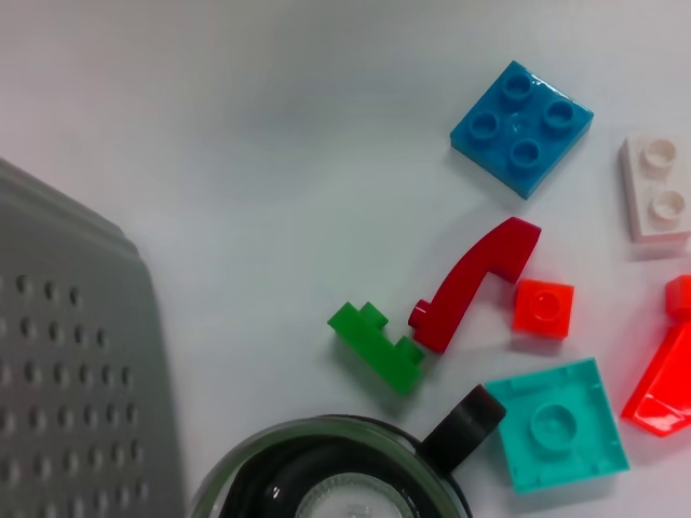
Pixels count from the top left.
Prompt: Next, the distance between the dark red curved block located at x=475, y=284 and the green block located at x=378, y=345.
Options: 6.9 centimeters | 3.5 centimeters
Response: 3.5 centimeters

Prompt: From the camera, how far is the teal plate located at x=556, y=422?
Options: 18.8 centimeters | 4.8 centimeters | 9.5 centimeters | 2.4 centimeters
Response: 18.8 centimeters

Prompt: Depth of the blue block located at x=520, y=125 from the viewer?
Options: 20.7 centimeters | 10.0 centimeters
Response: 20.7 centimeters

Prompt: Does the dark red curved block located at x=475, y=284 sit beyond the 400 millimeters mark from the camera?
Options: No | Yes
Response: No

